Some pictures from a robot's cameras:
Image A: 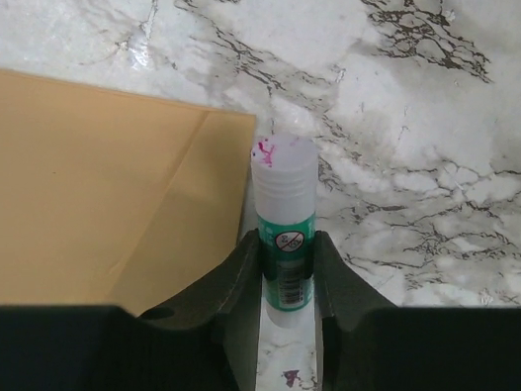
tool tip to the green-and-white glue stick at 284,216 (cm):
3.4
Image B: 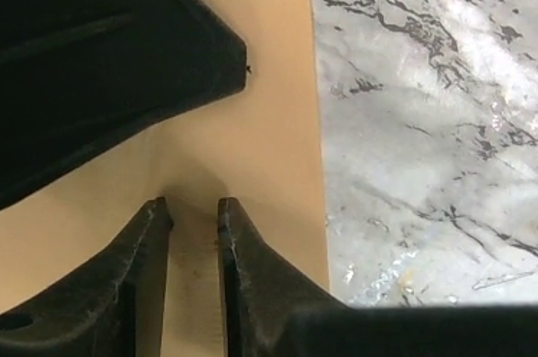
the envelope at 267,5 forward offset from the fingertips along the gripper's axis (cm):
3.3
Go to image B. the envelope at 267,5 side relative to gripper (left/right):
right
